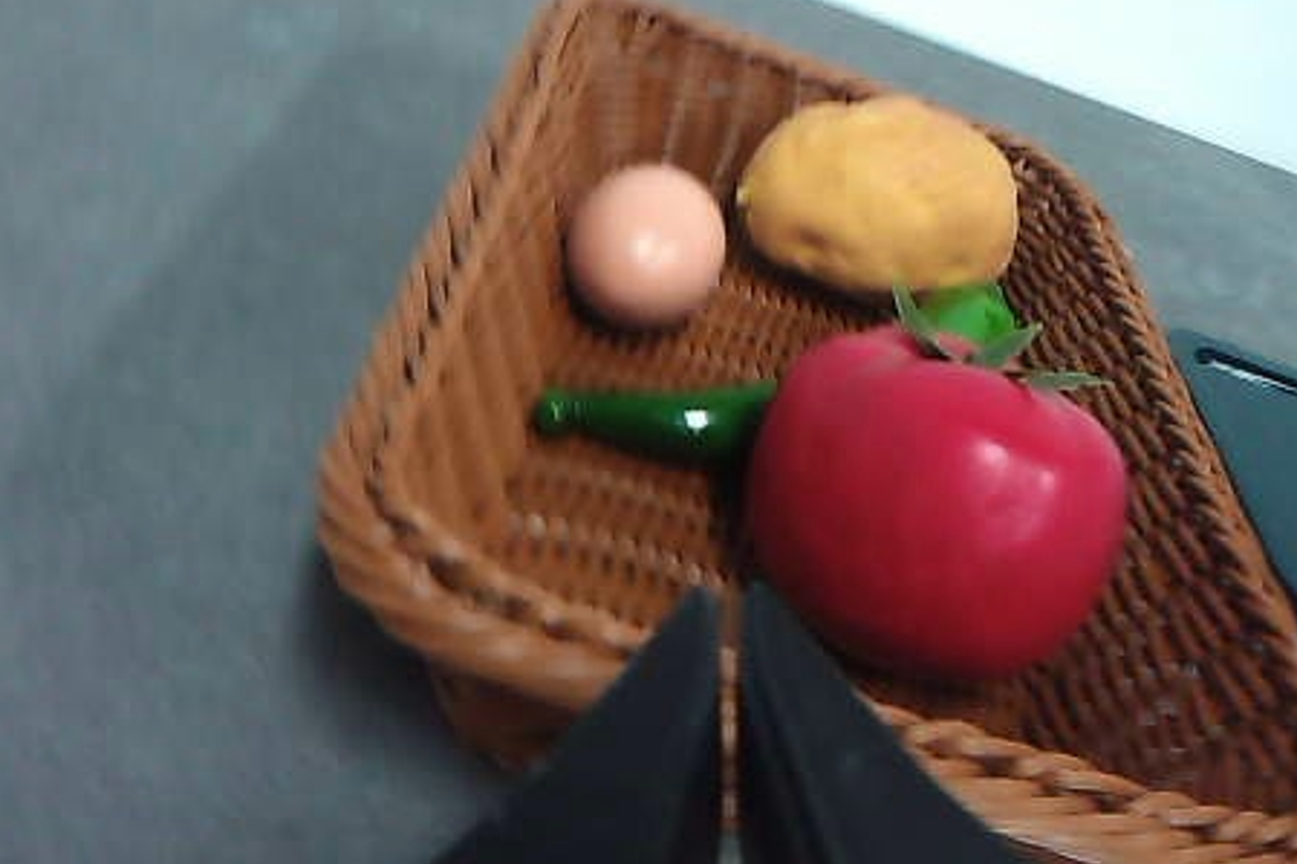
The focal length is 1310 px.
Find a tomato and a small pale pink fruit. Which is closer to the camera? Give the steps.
Tomato: pixel (940, 498), depth: about 24.9 cm
Small pale pink fruit: pixel (645, 241), depth: about 34.1 cm
Comparison: 24.9 < 34.1
Answer: tomato
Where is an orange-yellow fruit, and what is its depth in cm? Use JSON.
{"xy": [882, 195], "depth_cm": 38.4}
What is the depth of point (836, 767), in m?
0.088
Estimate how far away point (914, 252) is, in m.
0.394
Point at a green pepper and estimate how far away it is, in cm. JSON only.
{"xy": [654, 417], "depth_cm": 31.1}
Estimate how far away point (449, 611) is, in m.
0.195
